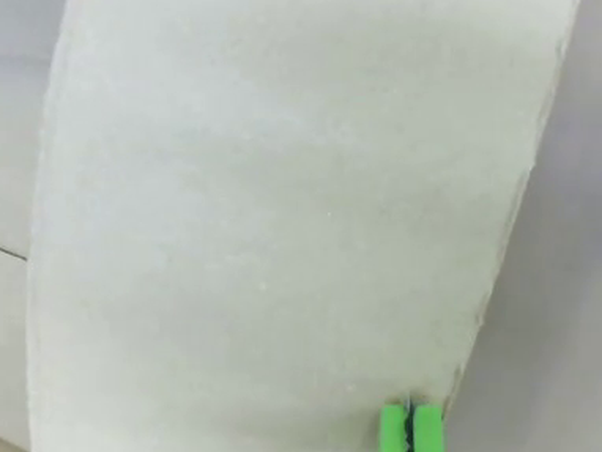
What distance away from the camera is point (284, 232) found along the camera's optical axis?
0.127 metres

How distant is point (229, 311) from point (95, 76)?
65mm

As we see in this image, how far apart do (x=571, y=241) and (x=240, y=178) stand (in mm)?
161

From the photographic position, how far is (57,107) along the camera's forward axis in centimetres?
12.8

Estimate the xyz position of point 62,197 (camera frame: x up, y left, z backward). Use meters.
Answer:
(0.008, 0.060, -0.133)

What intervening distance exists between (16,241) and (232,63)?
200mm

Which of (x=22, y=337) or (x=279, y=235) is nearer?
(x=279, y=235)

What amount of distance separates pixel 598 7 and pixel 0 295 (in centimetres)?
31.8

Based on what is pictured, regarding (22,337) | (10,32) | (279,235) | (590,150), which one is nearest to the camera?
(279,235)

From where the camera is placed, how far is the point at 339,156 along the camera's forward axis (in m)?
0.121

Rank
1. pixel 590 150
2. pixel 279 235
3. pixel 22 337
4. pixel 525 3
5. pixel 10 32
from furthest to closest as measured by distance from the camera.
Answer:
pixel 22 337 → pixel 10 32 → pixel 590 150 → pixel 279 235 → pixel 525 3

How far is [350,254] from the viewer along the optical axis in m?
0.126

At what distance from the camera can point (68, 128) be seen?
12.8 cm

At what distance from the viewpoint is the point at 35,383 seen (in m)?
0.151

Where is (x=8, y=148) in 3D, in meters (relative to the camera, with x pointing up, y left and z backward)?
(0.041, 0.147, -0.255)

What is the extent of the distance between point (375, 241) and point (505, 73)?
1.84 inches

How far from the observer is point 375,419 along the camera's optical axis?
0.136 metres

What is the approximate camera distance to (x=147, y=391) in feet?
0.471

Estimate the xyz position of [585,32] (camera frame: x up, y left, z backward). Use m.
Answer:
(0.083, -0.114, -0.203)

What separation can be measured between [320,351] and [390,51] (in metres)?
0.071

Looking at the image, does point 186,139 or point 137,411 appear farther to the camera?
point 137,411

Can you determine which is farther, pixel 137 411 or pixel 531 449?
pixel 531 449

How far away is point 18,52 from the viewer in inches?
9.60
